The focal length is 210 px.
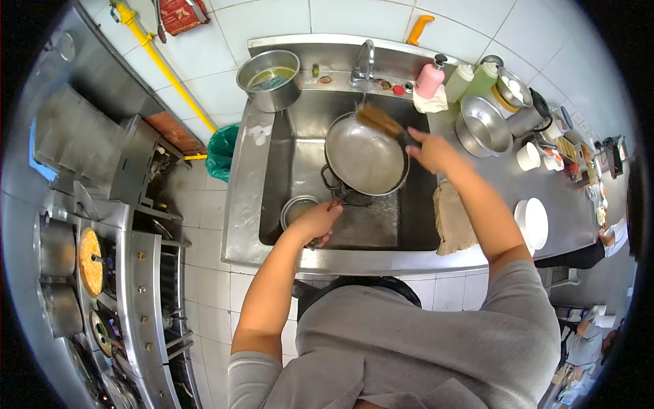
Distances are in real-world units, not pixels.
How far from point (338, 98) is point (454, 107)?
0.488 m

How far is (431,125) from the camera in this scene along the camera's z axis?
1.985 ft

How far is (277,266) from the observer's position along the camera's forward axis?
370 mm

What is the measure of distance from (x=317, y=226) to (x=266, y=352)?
272mm

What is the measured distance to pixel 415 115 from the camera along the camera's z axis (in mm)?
663

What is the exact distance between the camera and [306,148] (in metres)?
1.026

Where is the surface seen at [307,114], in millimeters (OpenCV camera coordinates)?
(-69, -413, 871)

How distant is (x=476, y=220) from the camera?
0.308 meters

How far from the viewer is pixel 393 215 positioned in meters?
0.894

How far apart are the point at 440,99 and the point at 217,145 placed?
1.123 m

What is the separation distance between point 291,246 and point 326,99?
27.28 inches

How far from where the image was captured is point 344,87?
0.650m

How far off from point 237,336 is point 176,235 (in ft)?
5.224

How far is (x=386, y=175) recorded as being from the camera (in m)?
0.688

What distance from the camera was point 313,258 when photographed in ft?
2.012

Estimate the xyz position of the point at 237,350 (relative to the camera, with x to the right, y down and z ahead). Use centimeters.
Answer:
(-15.1, 25.2, 28.5)

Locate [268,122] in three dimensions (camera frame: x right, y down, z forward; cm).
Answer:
(-17.5, -27.3, 61.8)
